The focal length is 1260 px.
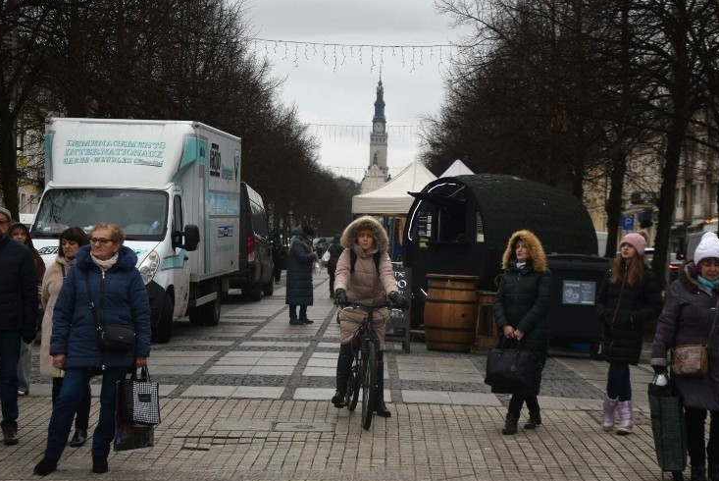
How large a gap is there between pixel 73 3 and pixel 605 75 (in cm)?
865

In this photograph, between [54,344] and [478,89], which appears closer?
[54,344]

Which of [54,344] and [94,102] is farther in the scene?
[94,102]

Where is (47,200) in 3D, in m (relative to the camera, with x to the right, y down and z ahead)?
(-4.48, -0.57, 18.04)

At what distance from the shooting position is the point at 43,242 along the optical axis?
17191 mm

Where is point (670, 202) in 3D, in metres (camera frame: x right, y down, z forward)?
(6.28, -0.76, 25.36)

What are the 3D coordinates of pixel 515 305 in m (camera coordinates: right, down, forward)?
(1.30, 0.54, 10.46)

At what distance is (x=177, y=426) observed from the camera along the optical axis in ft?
33.9

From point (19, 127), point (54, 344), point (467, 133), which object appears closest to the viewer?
point (54, 344)

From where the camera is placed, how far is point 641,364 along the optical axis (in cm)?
1723

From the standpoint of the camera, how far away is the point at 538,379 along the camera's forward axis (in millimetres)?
10386

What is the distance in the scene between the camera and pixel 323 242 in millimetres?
73807

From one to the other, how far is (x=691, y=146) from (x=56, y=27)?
44.4ft

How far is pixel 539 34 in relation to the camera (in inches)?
1023

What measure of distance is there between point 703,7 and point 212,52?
19463 millimetres

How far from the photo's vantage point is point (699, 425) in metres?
8.45

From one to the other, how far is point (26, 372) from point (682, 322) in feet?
22.0

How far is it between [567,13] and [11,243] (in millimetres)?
16774

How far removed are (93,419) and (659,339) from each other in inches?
192

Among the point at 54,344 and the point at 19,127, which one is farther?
the point at 19,127

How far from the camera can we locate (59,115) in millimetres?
25220

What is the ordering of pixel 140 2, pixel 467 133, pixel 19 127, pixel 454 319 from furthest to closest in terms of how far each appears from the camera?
pixel 467 133, pixel 19 127, pixel 140 2, pixel 454 319

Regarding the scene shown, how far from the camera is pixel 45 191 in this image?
18.1m
